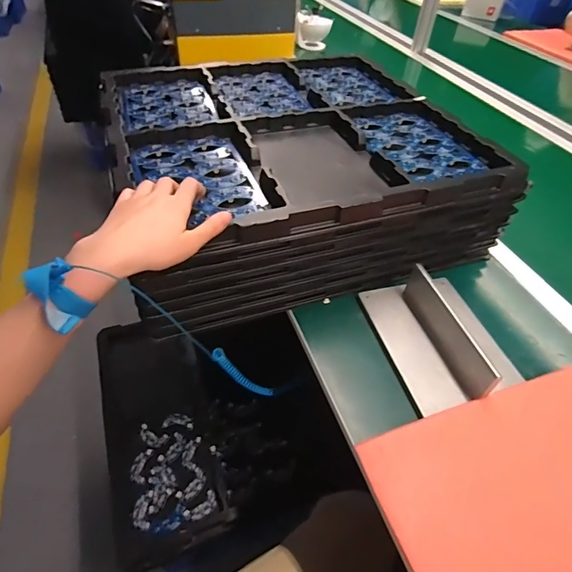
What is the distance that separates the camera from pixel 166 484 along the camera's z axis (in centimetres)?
72.8

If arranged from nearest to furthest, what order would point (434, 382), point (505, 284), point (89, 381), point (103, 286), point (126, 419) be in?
point (103, 286) → point (434, 382) → point (505, 284) → point (126, 419) → point (89, 381)

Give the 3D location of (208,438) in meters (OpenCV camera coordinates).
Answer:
(-0.156, 0.305, 0.785)

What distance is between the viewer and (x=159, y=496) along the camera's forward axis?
0.713 metres

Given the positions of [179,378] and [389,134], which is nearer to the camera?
[389,134]

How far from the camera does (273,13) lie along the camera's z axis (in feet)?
3.486

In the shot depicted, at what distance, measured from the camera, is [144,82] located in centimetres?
71.5

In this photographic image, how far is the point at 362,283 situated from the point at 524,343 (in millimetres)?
224

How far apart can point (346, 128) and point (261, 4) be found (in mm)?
672

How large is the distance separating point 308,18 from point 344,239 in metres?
1.138

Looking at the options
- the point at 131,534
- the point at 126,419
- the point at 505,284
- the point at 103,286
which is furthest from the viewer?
the point at 126,419

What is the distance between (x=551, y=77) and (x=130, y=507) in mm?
2223

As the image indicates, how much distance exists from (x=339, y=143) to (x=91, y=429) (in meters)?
1.024

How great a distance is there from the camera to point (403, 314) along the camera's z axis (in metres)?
0.526

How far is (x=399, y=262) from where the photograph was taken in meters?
0.560

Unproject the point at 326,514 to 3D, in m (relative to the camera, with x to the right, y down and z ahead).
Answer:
(0.066, 0.371, 0.636)

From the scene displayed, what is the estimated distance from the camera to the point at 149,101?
66.4cm

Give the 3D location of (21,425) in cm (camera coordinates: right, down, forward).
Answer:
(-75.1, 39.6, 111.3)

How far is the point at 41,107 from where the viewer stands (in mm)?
2323

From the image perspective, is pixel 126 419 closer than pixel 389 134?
No

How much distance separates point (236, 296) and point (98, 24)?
1.435 meters

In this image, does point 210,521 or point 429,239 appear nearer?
point 429,239

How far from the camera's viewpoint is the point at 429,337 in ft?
1.636
